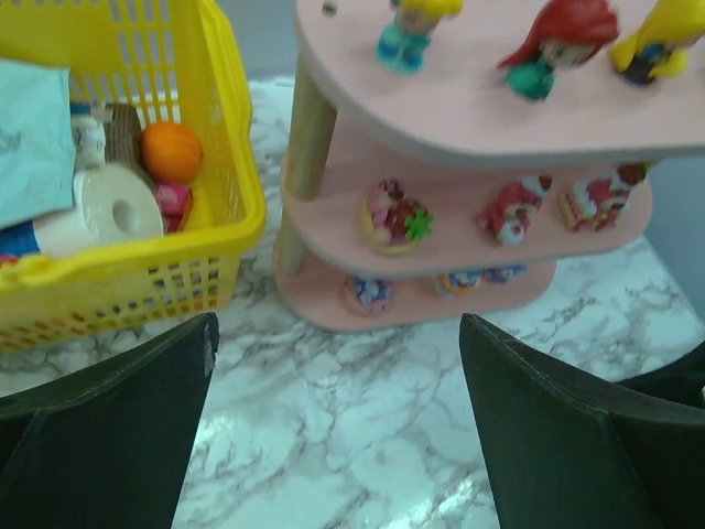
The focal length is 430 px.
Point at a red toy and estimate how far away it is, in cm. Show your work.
Position in the image: (508, 215)
Endpoints: (492, 235), (548, 176)
Span in pixels = √((548 - 492)² + (235 - 176)²) = 81 px
Real span ≈ 6.6 cm
Depth = focal length · real span / span in pixels = 430 · 6.6 / 81 = 35.0 cm
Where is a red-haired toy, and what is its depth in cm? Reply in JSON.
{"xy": [571, 30], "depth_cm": 19.2}
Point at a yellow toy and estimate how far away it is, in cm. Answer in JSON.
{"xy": [654, 52], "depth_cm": 23.6}
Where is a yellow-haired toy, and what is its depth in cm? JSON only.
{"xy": [404, 39], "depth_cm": 20.3}
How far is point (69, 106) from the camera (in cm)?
42.6
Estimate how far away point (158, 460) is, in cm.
10.5
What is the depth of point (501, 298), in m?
0.564
